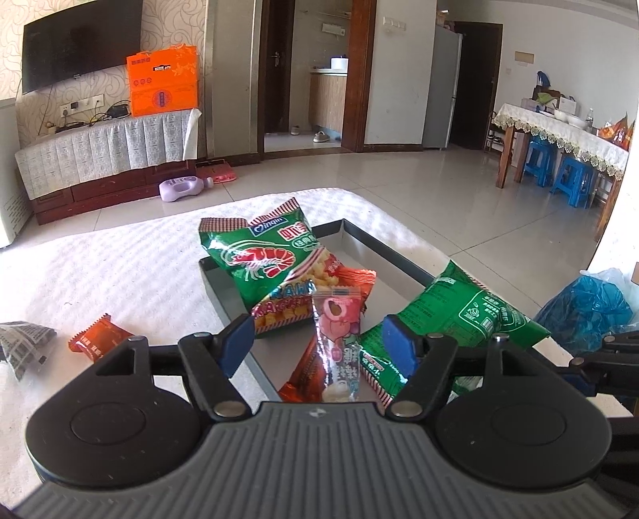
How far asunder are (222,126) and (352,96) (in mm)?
1287

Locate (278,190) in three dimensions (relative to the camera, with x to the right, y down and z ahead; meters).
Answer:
(-0.243, -0.364, 1.787)

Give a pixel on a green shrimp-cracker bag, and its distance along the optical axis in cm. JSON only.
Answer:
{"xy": [264, 256], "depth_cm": 22.1}

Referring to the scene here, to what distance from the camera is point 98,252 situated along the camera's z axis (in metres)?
0.331

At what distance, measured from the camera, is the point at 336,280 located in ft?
0.787

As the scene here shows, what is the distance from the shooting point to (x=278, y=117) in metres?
3.428

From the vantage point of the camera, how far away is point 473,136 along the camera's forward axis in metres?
3.837

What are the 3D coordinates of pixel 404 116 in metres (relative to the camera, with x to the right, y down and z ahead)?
(0.891, -1.396, 2.814)

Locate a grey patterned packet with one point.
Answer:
[24, 343]

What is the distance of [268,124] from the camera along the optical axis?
3.418 metres

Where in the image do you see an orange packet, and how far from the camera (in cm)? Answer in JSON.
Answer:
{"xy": [98, 337], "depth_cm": 18.9}

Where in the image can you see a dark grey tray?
(224, 296)

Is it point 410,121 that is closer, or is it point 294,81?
point 410,121

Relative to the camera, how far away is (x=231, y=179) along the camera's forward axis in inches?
74.71

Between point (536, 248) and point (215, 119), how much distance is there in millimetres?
2286

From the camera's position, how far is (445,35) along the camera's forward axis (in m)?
2.512

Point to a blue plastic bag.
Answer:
(587, 304)

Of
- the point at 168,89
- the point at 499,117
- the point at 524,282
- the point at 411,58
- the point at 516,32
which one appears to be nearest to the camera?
the point at 524,282

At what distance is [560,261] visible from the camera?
4.265ft

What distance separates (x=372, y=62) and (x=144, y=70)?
1965 millimetres

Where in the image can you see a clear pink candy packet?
[340, 343]

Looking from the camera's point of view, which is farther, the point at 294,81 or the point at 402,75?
the point at 294,81

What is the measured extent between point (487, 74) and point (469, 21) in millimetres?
1040
